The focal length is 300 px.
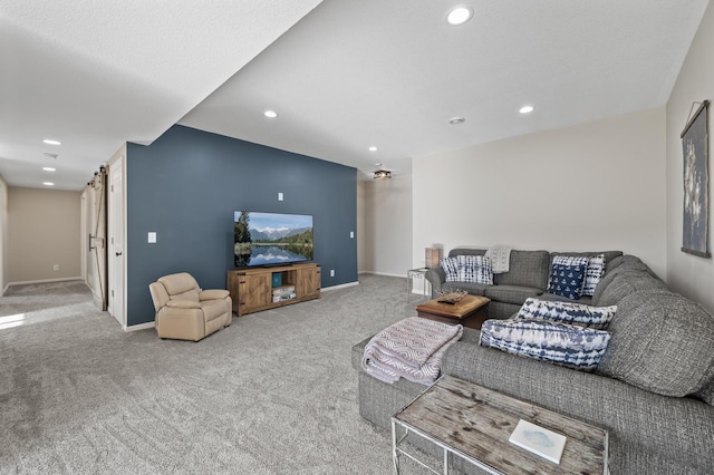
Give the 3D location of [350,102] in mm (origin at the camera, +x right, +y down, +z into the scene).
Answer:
(-64, -1421, 3109)

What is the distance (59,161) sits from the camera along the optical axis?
4.50m

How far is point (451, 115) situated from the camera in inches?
137

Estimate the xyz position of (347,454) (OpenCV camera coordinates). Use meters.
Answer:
(-0.05, 1.13, 1.54)

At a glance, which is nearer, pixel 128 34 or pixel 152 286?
pixel 128 34

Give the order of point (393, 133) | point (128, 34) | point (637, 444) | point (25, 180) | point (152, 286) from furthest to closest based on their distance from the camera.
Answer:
point (25, 180) > point (393, 133) > point (152, 286) > point (128, 34) > point (637, 444)

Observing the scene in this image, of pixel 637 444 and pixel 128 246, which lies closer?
pixel 637 444

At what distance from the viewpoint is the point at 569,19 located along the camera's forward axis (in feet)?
6.26

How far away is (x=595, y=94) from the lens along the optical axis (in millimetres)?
2980

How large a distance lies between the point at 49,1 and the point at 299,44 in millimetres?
1290

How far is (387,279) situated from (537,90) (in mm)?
4946

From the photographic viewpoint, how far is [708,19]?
177 cm

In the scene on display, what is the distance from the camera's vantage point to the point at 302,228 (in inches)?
198

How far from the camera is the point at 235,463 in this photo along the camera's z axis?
1490 millimetres

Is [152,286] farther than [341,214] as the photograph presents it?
No

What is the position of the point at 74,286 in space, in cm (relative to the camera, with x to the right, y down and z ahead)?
(-622, 107, 652)

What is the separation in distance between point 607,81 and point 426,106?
1.63m

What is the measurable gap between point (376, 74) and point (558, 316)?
225 centimetres

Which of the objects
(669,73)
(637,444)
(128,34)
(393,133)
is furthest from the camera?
(393,133)

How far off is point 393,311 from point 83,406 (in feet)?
10.6

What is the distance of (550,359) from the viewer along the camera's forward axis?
1.25m

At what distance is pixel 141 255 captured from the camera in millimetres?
3627

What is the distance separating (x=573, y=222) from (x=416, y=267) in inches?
98.0
